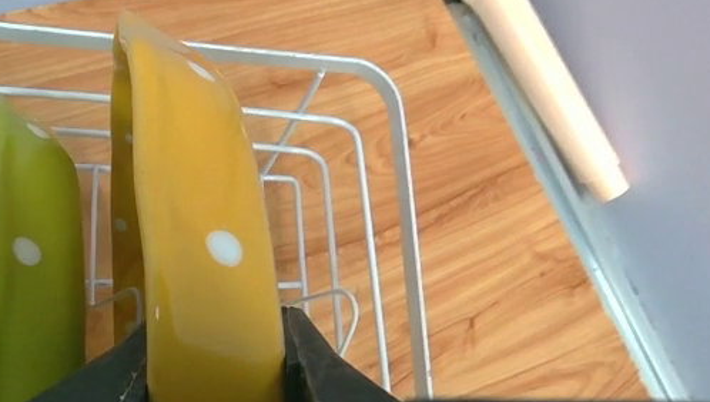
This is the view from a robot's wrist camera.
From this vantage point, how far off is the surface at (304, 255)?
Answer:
The z-distance from the camera to the surface at (304, 255) is 35.6 cm.
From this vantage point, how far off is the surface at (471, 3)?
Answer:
The z-distance from the camera to the surface at (471, 3) is 49.1 cm.
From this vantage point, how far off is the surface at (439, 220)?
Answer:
The z-distance from the camera to the surface at (439, 220) is 40.9 cm.
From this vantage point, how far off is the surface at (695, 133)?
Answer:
The z-distance from the camera to the surface at (695, 133) is 44.8 cm.
